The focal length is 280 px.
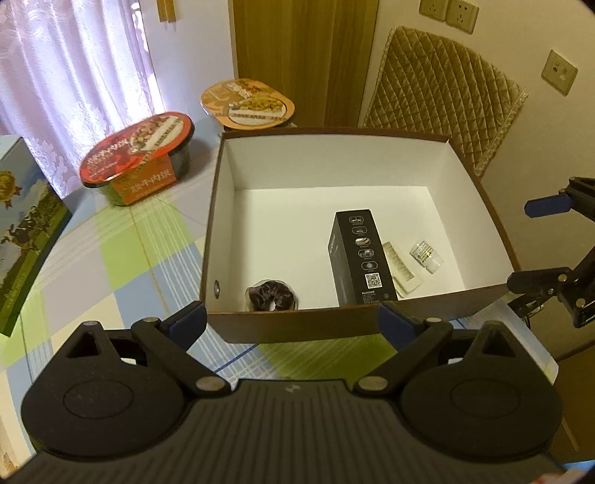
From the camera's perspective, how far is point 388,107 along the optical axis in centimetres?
76.2

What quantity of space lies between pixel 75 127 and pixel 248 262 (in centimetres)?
119.5

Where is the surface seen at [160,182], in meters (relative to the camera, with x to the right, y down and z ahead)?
(-0.223, -0.091, 0.420)

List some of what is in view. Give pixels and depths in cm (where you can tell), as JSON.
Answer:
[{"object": "quilted chair", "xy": [443, 97], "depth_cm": 60.9}, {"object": "milk carton box", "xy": [22, 238]}, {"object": "black carton", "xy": [360, 257], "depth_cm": 28.6}, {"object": "small white bottle", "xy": [426, 255], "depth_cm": 35.2}, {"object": "dark hair scrunchie", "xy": [270, 295], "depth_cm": 31.1}]

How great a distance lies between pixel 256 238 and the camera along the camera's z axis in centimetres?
39.1

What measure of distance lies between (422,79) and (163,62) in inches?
37.45

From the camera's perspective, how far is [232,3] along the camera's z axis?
391 mm

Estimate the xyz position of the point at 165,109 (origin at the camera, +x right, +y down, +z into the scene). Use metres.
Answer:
(-0.630, -0.632, 1.159)

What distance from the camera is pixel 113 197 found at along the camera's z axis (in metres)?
0.39

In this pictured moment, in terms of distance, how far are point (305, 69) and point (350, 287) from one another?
62.0 cm

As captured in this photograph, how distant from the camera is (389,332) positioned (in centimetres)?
11.9

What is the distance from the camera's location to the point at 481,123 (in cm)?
55.4

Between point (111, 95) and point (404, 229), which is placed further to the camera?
point (111, 95)

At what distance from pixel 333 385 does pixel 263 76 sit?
2.209ft

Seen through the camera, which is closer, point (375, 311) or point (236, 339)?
point (375, 311)

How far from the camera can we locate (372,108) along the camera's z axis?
0.80 metres

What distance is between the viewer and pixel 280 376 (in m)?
0.29

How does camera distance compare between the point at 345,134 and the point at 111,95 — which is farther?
the point at 111,95
